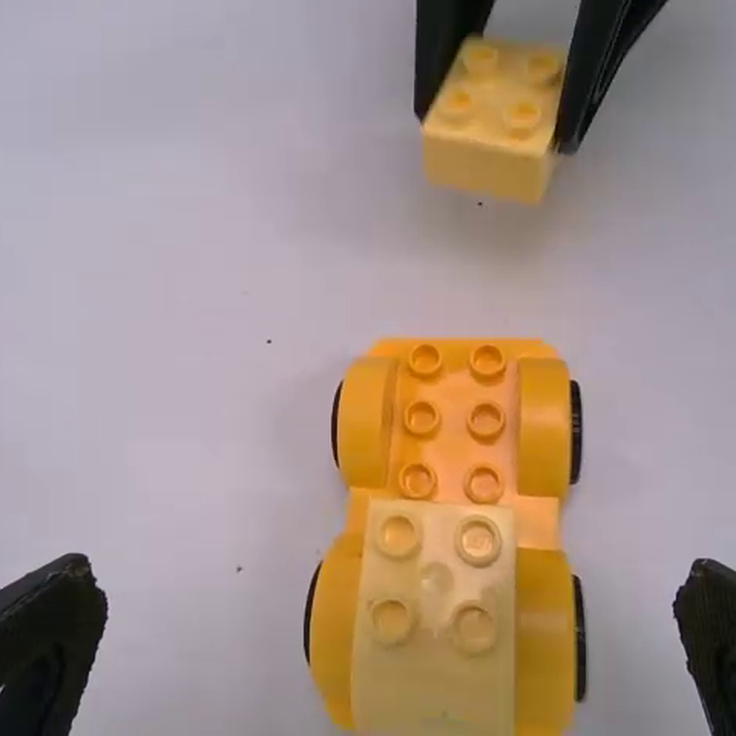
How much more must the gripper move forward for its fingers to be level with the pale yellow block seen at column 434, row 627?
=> about 1.2 centimeters
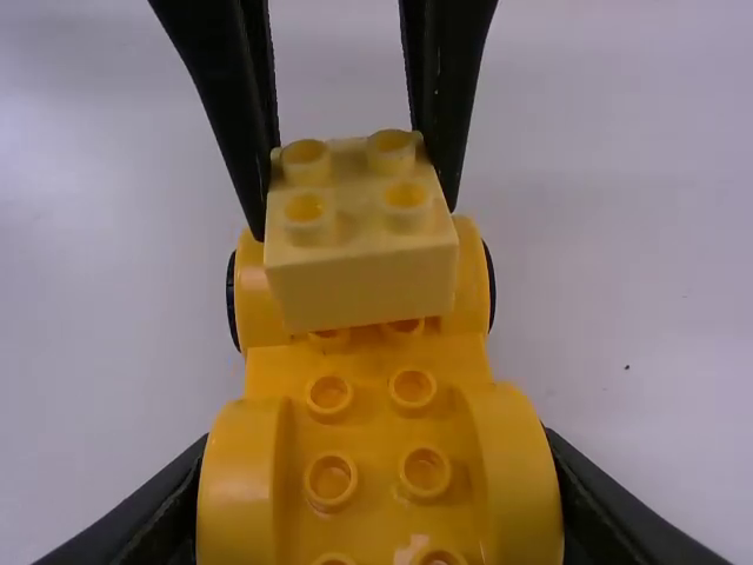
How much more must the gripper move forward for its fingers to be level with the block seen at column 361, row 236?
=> about 0.5 centimeters
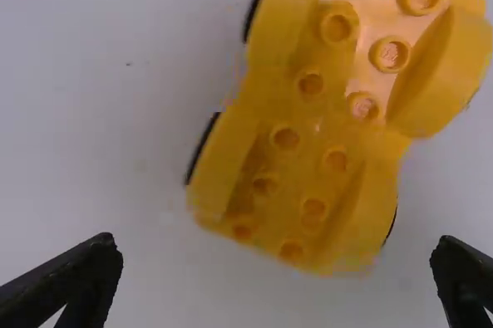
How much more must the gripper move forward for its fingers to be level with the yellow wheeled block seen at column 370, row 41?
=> about 1.1 centimeters
